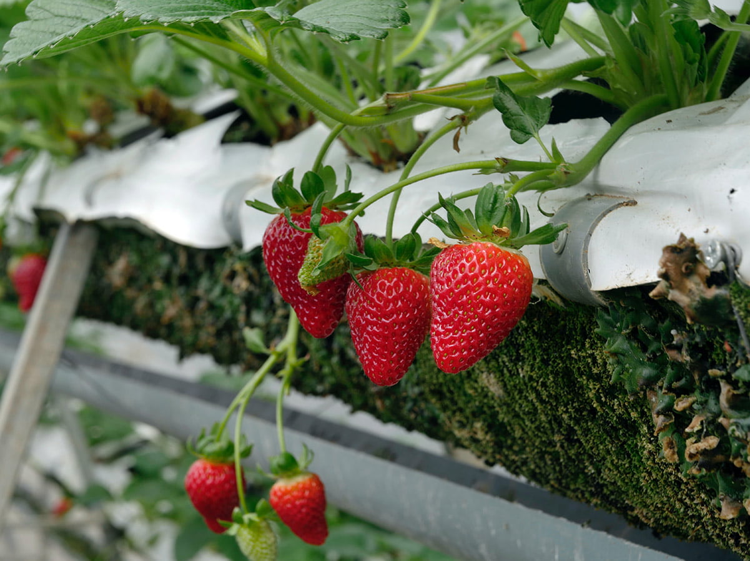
**Question:** What's the length of the vector from the ripe red strawberry at (290, 265) to the strawberry at (481, 276)?
[A] 10 inches
[B] 3 inches
[C] 2 inches
[D] 6 inches
**Answer:** B

**Question:** Give the depth of the ripe red strawberry at (290, 265) relative to the camera.
[A] 9 inches
[B] 5 inches
[C] 16 inches
**Answer:** C

**Question:** what depth is the serrated green leaf at (521, 112) at
[A] 78 inches
[B] 45 inches
[C] 15 inches
[D] 26 inches
**Answer:** C

